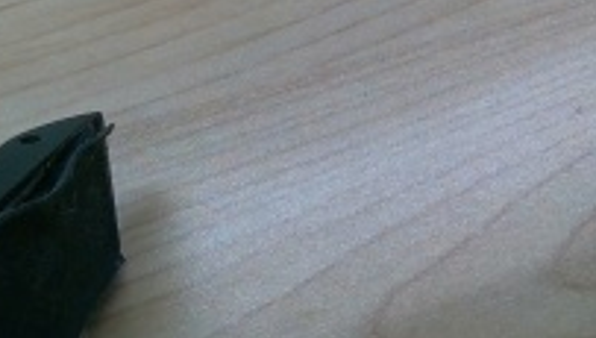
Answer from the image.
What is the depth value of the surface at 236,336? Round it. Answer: 4 inches
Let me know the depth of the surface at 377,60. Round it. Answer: 4 inches
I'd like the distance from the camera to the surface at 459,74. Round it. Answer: 4 inches
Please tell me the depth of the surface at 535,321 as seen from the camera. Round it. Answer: 4 inches
